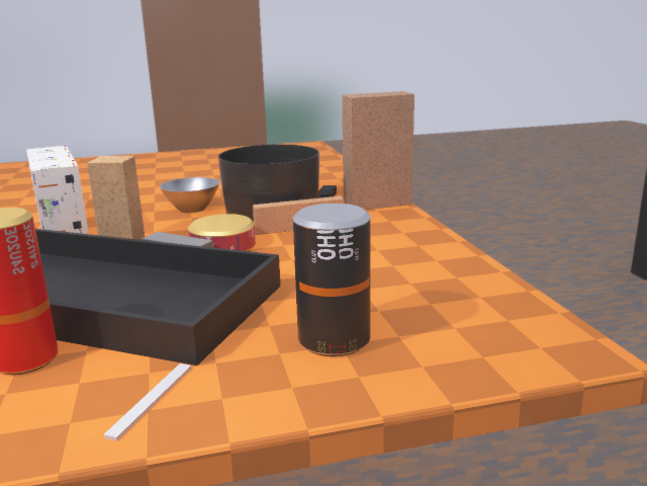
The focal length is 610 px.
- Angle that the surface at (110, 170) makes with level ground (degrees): 90
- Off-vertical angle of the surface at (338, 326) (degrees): 0
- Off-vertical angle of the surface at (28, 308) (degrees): 0
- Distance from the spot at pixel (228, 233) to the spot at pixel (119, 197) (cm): 13.9
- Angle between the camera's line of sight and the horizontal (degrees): 19
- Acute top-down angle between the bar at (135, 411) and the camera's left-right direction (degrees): 71
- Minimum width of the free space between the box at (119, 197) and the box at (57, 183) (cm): 4.1
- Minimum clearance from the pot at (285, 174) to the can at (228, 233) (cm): 5.3
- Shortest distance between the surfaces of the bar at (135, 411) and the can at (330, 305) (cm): 9.7
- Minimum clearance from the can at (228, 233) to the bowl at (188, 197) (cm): 11.4
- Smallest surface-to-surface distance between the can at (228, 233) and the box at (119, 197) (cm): 6.1
